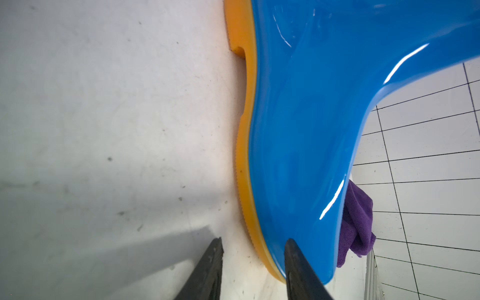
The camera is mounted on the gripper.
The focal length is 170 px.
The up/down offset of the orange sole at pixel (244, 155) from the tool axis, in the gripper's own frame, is 4 centimeters up.
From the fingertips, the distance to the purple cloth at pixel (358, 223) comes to 22 centimeters.
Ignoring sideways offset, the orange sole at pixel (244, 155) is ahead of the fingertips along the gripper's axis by 3 centimeters.
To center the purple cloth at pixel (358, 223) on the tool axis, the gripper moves 16 centimeters right and 10 centimeters down.
